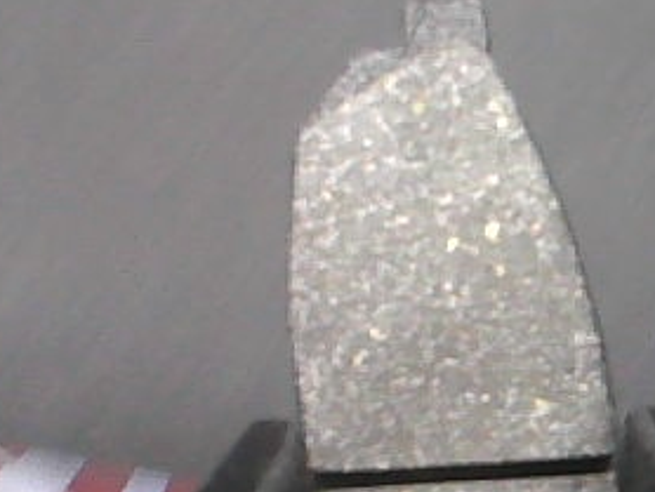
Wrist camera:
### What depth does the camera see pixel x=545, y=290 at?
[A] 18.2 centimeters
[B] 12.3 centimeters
B

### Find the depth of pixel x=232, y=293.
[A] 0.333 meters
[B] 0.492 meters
A

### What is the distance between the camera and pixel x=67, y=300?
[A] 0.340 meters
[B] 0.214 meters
A

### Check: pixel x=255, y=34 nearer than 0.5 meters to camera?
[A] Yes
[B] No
A

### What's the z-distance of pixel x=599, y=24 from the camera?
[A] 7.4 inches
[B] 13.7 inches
B

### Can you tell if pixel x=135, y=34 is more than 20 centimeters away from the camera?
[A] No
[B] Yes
B

